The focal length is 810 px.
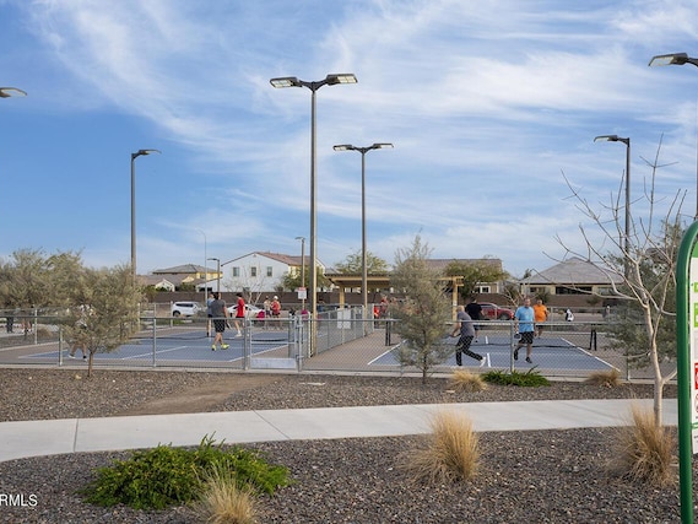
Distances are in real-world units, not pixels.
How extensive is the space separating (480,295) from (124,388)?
66.4m

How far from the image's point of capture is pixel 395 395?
1361cm

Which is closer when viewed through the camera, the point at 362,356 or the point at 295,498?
the point at 295,498

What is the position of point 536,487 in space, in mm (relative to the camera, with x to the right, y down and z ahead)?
(1656, 1992, 7198)

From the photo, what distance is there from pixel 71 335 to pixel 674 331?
11464 mm

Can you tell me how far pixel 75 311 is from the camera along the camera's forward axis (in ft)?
54.2

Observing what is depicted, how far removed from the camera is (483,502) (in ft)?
22.3

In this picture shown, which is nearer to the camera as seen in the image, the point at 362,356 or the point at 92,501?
the point at 92,501

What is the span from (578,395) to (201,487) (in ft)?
28.5

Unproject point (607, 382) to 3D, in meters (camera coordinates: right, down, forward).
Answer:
(4.79, 2.22, 15.10)

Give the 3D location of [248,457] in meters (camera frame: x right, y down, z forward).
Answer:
(-0.94, 1.82, 7.57)

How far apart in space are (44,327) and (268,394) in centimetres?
2102

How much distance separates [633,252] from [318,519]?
6.08m

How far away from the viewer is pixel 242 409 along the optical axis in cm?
1223

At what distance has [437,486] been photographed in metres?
7.17

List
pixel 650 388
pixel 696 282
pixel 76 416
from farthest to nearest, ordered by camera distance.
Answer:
pixel 650 388, pixel 76 416, pixel 696 282

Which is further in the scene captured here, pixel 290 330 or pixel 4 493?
pixel 290 330

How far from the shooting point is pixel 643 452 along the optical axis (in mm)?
7343

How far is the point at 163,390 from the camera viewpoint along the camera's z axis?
47.7 feet

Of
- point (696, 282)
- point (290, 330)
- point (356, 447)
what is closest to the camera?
point (696, 282)

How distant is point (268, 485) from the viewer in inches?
271

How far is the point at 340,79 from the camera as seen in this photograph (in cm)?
2133

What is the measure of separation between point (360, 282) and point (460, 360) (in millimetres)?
23467
